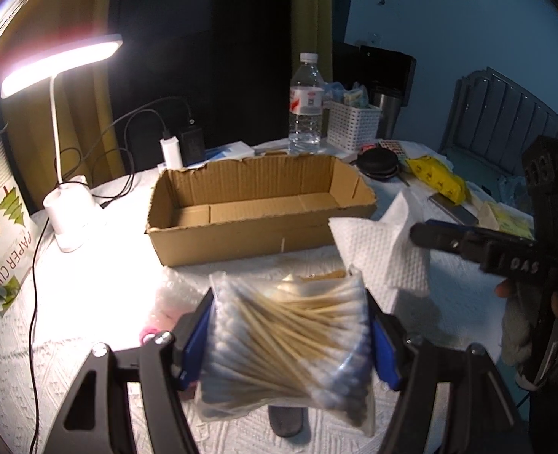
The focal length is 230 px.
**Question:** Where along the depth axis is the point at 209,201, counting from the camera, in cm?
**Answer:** I'd say 33.8 cm.

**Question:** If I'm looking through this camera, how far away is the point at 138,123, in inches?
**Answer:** The point at 138,123 sits about 24.5 in away.

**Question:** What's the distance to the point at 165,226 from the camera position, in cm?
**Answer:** Somewhere near 27.6 cm.

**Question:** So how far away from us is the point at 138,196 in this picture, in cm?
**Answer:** Around 36.4 cm.

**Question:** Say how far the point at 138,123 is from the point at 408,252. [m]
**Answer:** I'd say 0.821 m.

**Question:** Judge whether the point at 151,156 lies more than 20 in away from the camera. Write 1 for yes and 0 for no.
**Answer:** 1

